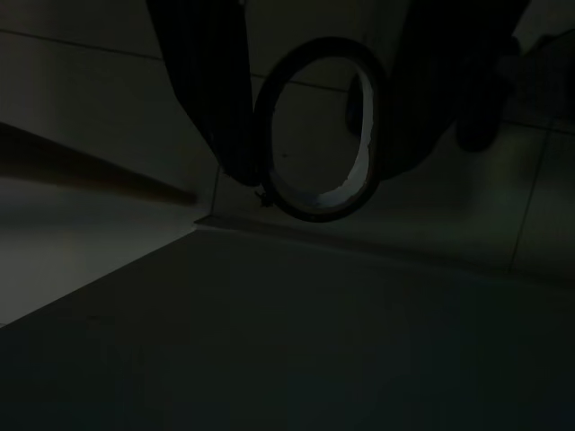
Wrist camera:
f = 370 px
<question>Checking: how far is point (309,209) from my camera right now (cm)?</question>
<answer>9.5 cm from the camera.</answer>
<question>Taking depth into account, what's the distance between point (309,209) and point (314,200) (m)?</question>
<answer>The distance is about 0.005 m.</answer>
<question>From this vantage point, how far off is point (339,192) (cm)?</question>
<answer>Roughly 10.0 cm from the viewpoint.</answer>
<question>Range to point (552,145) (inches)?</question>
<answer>It's about 20.5 in away.</answer>
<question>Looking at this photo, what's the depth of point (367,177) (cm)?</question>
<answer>I'd estimate 8.9 cm.</answer>
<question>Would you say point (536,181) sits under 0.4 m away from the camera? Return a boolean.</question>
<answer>false</answer>
